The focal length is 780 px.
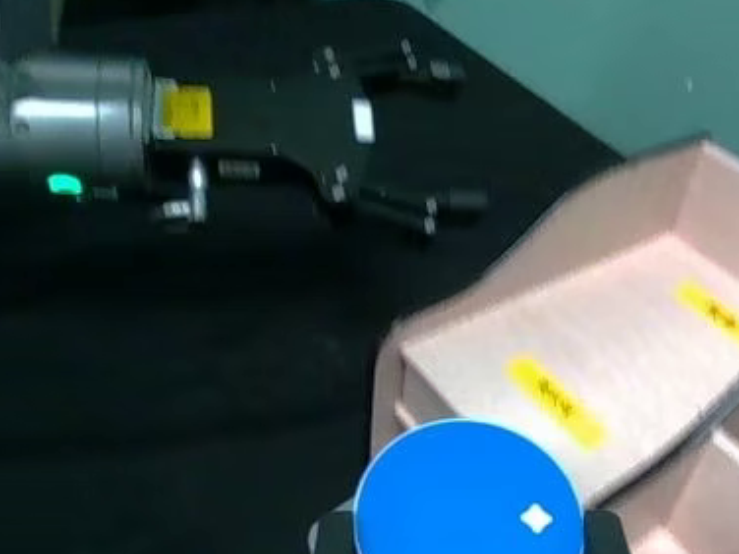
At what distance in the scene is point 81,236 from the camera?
0.503 m

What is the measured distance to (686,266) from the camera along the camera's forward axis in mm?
374

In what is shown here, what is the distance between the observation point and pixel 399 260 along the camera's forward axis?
0.505m

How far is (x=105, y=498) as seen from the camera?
35.7 centimetres

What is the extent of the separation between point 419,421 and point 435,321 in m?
0.045

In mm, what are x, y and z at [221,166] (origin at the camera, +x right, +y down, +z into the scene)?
(-64, -48, 347)

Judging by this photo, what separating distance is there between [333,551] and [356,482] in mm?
224

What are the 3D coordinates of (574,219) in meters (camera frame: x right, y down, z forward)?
(0.092, -0.026, 0.341)

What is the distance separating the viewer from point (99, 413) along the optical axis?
1.294ft

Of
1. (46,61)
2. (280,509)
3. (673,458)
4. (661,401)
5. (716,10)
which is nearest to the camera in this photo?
(673,458)

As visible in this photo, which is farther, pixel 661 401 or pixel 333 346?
pixel 333 346

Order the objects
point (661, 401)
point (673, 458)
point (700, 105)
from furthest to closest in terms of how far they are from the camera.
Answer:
point (700, 105) > point (661, 401) > point (673, 458)

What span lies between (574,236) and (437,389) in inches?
3.99

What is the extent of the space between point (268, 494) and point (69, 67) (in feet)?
0.669

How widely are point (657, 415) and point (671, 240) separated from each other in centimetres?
12.4

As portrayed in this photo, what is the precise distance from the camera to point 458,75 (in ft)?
1.275

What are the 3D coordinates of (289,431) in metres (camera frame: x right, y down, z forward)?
(-0.039, 0.078, 0.391)

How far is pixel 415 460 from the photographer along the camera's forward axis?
6.32 inches

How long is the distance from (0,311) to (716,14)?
1.622ft

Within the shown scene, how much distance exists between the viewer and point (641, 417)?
298mm

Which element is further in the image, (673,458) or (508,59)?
(508,59)

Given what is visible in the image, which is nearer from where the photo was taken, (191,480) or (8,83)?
(8,83)

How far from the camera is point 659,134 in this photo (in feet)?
1.963
